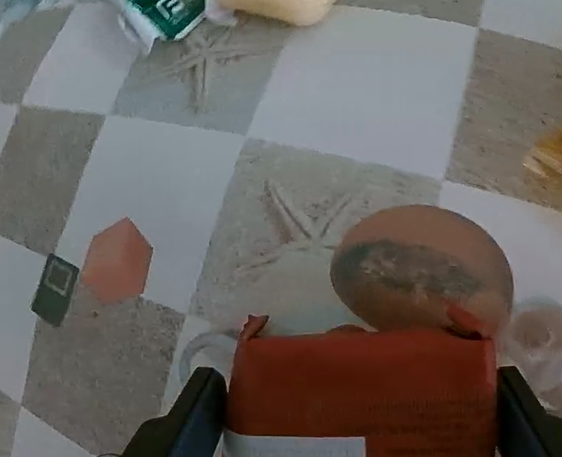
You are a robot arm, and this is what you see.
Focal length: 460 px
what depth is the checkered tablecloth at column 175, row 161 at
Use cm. 15.8 centimetres
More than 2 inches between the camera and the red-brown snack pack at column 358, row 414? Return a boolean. true
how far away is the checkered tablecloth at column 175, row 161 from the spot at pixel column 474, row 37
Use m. 0.112 metres
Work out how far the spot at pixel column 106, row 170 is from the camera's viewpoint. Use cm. 16.7 centimetres
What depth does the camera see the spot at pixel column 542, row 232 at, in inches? 4.6 inches
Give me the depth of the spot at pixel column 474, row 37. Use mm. 138 millimetres
